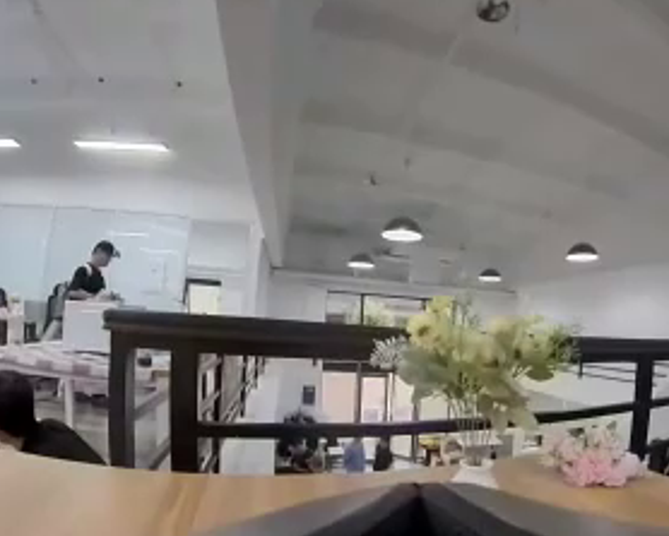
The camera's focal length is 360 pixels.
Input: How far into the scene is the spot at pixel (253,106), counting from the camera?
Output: 230.4 centimeters
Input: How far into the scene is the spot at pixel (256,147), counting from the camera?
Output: 280.3 centimeters
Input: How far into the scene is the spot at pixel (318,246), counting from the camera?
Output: 624.2 centimeters
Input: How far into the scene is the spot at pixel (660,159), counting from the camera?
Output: 400.8 centimeters
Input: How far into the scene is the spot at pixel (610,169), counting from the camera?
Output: 458.5 centimeters
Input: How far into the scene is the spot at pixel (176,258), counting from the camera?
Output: 518.0 centimeters
